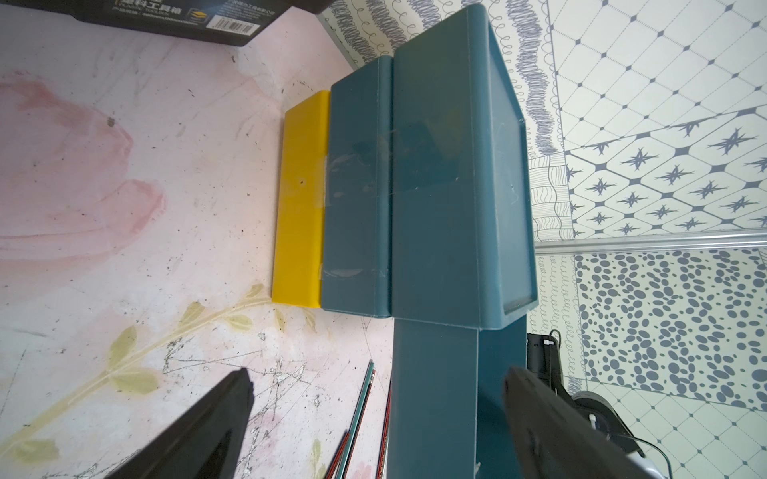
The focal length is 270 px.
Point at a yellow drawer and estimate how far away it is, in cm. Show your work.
Pixel: (301, 198)
Opposite edges: (295, 305), (305, 99)
Size in pixels = √((305 − 295)² + (305 − 99)²) = 206 px
Physical size ≈ 19.5 cm
Distance = focal length × physical size / size in pixels = 270 × 19.5 / 206 = 25.6 cm
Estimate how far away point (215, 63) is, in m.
0.26
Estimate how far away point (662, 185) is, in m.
0.56
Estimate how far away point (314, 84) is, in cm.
36.2
